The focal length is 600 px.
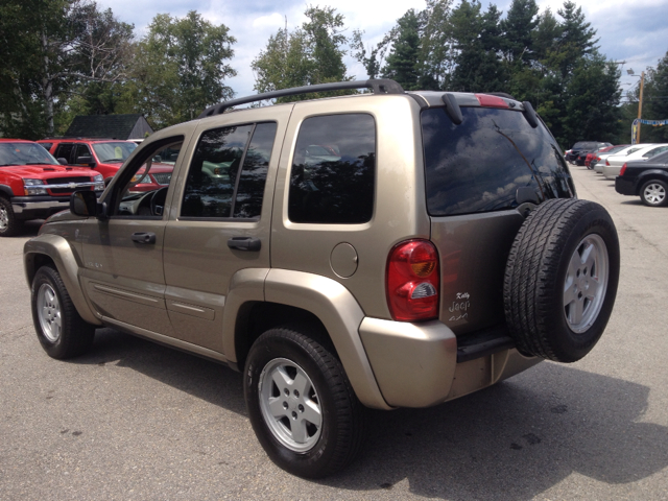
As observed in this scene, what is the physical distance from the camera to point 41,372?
4781 mm

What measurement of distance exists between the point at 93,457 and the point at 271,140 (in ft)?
6.74

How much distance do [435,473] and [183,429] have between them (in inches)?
62.1

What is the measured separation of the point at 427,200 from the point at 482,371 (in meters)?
0.89

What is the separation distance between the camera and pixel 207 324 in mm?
3598

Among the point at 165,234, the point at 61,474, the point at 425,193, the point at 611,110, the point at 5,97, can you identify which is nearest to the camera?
the point at 425,193

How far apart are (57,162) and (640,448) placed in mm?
14006

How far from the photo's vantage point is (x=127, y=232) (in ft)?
13.6

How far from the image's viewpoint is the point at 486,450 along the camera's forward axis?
336 cm

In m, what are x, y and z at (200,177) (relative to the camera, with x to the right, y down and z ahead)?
(-0.82, -0.45, 3.71)

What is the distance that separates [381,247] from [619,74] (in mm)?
78740

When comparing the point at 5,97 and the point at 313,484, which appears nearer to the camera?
the point at 313,484

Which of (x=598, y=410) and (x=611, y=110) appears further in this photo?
(x=611, y=110)

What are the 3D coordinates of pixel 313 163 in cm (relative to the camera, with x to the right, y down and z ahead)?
(-11, -45, 310)

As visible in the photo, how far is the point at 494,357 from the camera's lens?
2979mm

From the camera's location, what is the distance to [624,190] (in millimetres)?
16344

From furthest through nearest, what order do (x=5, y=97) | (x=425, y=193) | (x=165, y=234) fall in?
(x=5, y=97) → (x=165, y=234) → (x=425, y=193)

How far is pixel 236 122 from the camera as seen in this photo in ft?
11.8

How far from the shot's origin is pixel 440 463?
3.23 metres

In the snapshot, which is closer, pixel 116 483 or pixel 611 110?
pixel 116 483

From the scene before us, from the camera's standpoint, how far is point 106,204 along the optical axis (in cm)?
438

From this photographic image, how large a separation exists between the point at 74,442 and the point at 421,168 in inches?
103

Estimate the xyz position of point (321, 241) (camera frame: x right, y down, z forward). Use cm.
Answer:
(-6, -4, 293)
